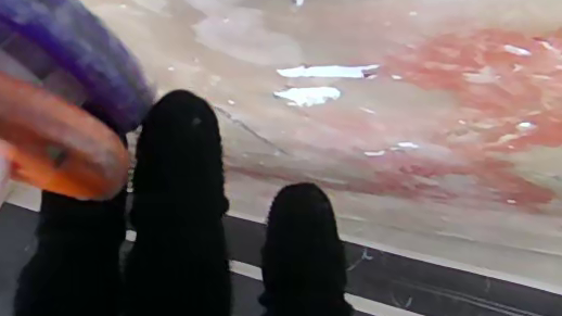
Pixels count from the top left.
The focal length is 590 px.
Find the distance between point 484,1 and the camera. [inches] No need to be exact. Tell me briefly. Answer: Point 484,1 appears at a camera distance of 7 in.
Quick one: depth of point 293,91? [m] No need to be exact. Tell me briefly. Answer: Point 293,91 appears at a camera distance of 0.27 m.
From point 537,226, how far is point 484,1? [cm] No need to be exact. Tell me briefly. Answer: The distance from point 537,226 to point 484,1 is 27 cm.
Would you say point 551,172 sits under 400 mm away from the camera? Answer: yep
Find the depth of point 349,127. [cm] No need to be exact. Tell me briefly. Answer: From where the picture was taken, point 349,127 is about 30 cm away.
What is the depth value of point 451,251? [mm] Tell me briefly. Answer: The camera is separated from point 451,251 by 496 mm.
